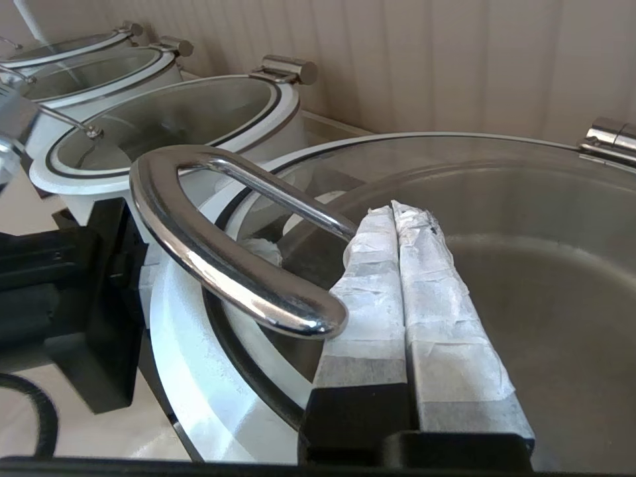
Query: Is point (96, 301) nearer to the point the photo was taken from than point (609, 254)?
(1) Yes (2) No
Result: (1)
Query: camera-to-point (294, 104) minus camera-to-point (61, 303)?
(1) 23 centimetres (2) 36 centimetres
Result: (2)
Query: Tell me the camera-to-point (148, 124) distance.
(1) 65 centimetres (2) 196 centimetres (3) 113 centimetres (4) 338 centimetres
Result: (1)
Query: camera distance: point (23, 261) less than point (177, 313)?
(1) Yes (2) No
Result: (2)
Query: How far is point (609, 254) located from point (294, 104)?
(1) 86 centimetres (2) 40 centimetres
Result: (2)
